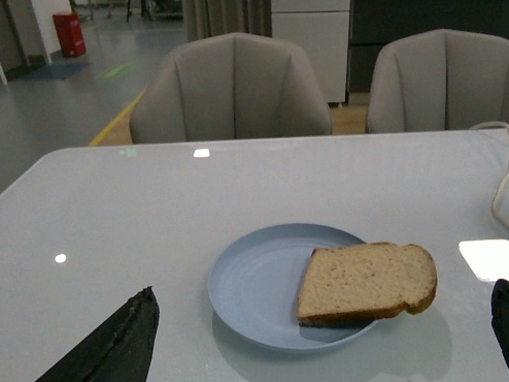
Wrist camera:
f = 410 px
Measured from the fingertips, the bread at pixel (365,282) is 33.4 cm away.
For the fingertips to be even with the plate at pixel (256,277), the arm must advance 29.2 cm.
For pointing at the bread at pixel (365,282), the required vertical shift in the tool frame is down.
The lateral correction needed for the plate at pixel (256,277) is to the left.
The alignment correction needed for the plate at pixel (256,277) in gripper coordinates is 3.0 cm to the left and 25.1 cm down.
